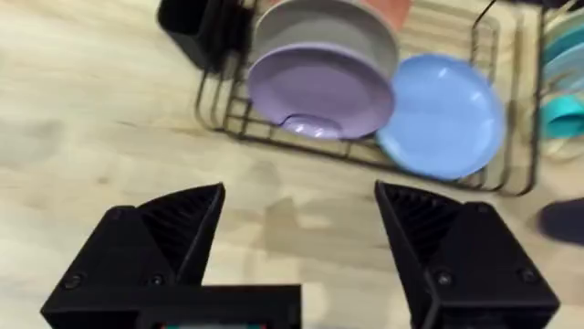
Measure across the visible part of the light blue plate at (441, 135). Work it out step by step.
Physical span ≈ 16.5 cm
Opposite edges: (428, 175), (461, 62)
Span in pixels = √((461 - 428)² + (175 - 62)²) = 118 px
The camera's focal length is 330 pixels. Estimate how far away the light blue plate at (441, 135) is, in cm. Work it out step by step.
Distance from the camera = focal length × physical span / span in pixels = 330 × 16.5 / 118 = 46.1 cm
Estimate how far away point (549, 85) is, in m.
0.496
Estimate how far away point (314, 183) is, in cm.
46.7
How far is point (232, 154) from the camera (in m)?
0.468
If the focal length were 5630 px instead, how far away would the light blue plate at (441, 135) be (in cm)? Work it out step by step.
Distance from the camera = focal length × physical span / span in pixels = 5630 × 16.5 / 118 = 787.2 cm
